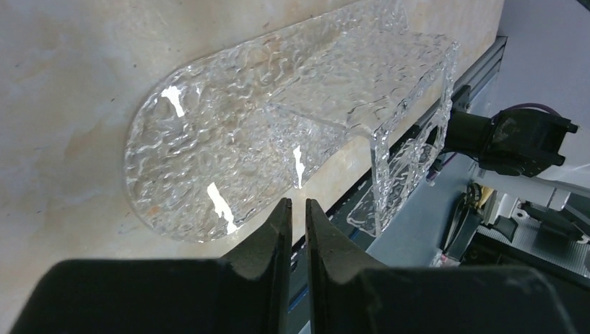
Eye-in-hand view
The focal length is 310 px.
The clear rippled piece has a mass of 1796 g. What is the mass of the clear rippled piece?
1796 g
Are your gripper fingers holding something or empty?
Empty
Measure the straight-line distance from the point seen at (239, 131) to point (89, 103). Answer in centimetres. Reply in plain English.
The distance is about 8 cm.
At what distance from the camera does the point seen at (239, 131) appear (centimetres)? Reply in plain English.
Its depth is about 20 cm.
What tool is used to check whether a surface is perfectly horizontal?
A spirit level
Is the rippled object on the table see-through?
Yes, it's clear enough to see through.
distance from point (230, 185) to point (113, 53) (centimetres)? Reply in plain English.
Just about 10 cm.
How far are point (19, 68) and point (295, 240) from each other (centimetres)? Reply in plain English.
It comes to 23 cm.
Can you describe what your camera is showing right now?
I'm looking down at a pale, mottled tabletop with a clear, rippled piece that has a rounded end and a bent, raised section. My two dark gripper fingers point in from the bottom edge. Past the table edge on the right are some black equipment and a grey surface with assorted items.
